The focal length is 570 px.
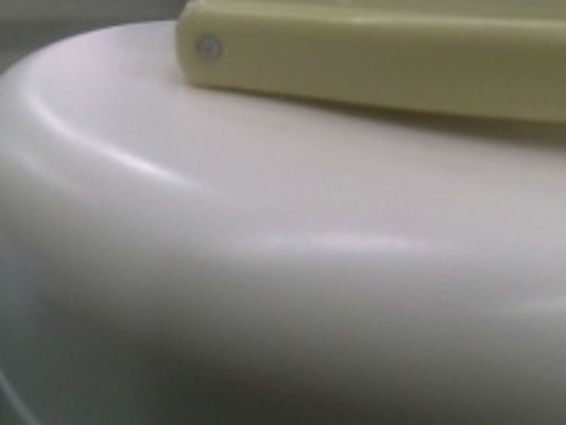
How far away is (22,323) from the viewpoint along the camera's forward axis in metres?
0.057

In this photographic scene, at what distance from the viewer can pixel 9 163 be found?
58mm

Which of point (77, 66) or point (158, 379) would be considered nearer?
point (158, 379)

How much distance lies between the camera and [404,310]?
48 millimetres

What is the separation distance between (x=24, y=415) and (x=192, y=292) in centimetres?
3.1

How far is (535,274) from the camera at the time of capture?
5.0 cm

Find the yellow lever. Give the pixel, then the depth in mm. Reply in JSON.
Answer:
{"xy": [472, 45], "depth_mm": 59}

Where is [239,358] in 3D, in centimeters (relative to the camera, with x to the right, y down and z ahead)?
(-0.4, 1.2, 4.8)

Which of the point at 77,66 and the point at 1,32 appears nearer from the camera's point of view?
the point at 77,66

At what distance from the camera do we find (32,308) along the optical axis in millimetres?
55

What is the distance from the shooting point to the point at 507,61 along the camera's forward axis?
59 millimetres

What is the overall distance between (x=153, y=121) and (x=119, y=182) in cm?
1.1

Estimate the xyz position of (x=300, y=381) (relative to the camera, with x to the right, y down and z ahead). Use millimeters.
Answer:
(1, 14, 48)

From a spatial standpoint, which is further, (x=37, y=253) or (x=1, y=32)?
(x=1, y=32)

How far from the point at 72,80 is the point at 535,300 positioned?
0.186 ft

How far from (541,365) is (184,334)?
0.030 m

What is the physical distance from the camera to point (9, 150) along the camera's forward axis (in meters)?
0.059

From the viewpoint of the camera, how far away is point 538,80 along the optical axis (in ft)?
0.192
